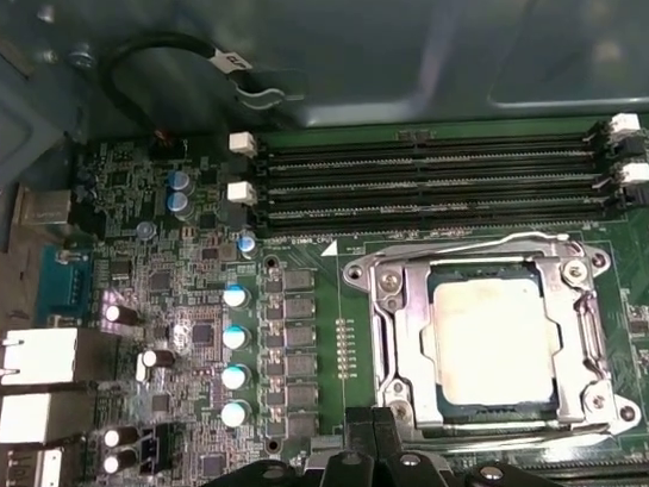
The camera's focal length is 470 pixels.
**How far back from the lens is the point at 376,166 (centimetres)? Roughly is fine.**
19 centimetres or so.

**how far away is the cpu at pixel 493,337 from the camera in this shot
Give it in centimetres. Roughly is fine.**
Roughly 17 centimetres from the viewpoint.

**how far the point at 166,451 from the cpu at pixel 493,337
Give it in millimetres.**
Somewhere around 122 millimetres.

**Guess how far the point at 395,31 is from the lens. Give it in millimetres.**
The camera is 148 millimetres from the point at 395,31.

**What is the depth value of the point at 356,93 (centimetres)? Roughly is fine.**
Approximately 18 centimetres.

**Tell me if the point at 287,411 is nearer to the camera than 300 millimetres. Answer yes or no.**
Yes.

